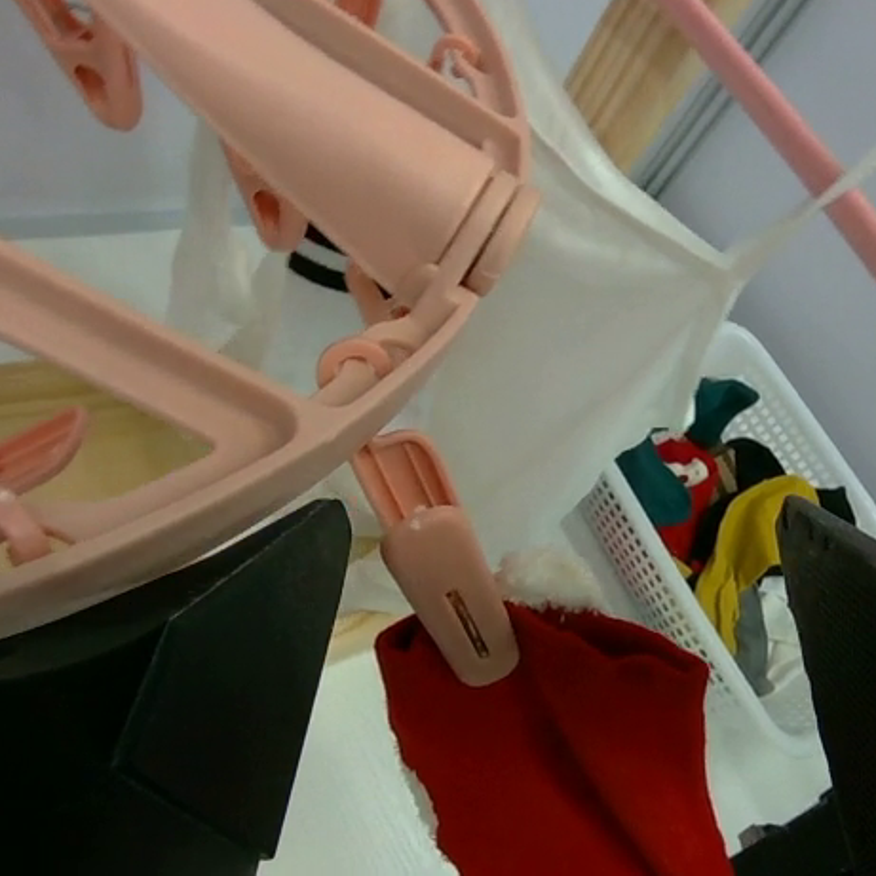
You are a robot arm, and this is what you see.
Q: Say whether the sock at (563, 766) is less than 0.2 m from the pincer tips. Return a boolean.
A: true
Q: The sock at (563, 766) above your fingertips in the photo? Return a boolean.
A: false
